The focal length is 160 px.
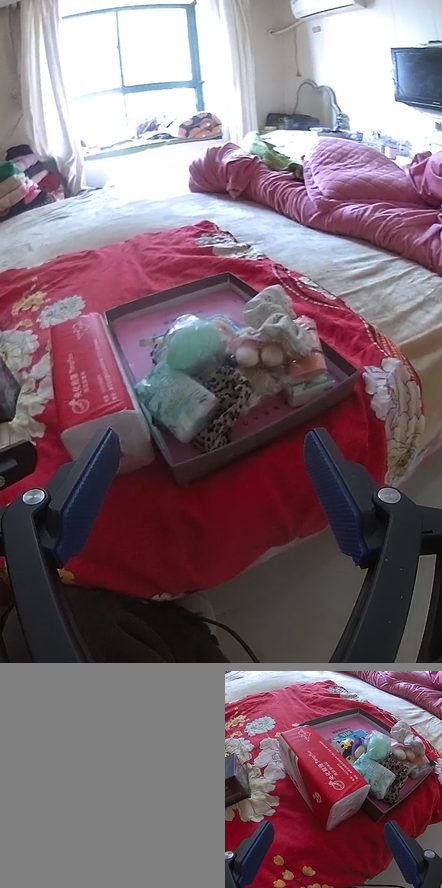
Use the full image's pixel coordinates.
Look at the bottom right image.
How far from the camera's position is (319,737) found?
276 millimetres

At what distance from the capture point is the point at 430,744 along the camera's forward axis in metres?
0.41

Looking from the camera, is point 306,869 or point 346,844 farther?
point 346,844

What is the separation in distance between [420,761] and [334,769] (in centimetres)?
21.3

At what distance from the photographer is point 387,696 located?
667 mm

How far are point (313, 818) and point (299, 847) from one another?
57 mm

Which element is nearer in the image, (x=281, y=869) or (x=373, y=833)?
(x=281, y=869)

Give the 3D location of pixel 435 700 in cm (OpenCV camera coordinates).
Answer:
(54.9, -42.4, 61.5)

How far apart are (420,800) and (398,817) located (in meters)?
0.08

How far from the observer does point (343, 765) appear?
0.24 m

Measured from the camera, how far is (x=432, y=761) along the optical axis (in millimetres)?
338

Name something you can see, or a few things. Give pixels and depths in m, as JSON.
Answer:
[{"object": "red tissue pack", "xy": [321, 772], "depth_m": 0.222}, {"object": "dark box", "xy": [227, 780], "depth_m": 0.233}]

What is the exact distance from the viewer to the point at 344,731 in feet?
1.40

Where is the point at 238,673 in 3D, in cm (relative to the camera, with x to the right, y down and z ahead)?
(-88.4, -100.2, 99.8)

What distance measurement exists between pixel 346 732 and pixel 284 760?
0.681 feet

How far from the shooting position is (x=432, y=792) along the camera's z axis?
314mm

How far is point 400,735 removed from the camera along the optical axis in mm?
313
